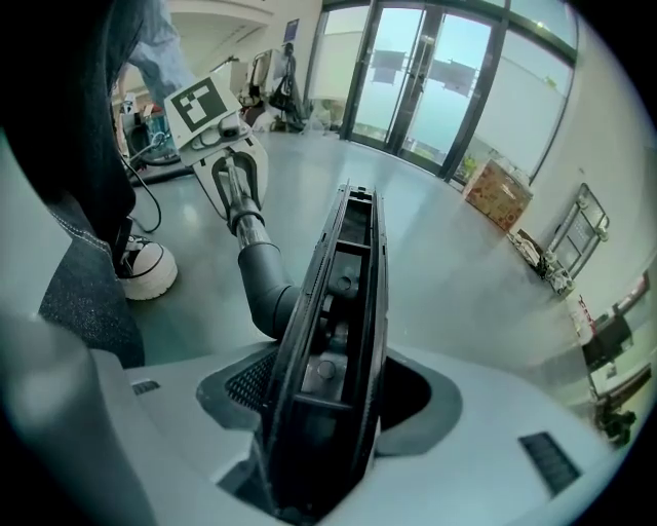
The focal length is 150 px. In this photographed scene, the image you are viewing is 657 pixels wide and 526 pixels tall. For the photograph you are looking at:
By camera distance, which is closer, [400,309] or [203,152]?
[203,152]

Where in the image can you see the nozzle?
(343, 308)

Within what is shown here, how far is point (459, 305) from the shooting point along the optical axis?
0.859ft

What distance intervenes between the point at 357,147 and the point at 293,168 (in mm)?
1524

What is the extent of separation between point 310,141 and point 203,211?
1.62 meters

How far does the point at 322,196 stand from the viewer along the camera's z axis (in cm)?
44.9

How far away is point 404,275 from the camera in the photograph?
0.29m

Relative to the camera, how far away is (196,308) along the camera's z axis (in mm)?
172

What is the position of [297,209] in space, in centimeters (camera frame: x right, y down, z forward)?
(-7.9, -14.7, 37.6)

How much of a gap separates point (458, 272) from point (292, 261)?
41.5cm

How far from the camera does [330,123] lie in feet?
6.20

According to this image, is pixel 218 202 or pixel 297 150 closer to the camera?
pixel 218 202

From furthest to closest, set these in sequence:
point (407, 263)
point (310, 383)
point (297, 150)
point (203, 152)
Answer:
point (297, 150)
point (407, 263)
point (203, 152)
point (310, 383)

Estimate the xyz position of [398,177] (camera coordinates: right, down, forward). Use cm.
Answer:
(47.3, -59.9, 89.4)

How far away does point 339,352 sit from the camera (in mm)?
81

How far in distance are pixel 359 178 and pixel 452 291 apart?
628 millimetres

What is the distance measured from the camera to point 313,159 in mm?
778

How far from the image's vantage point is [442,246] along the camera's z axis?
409 millimetres
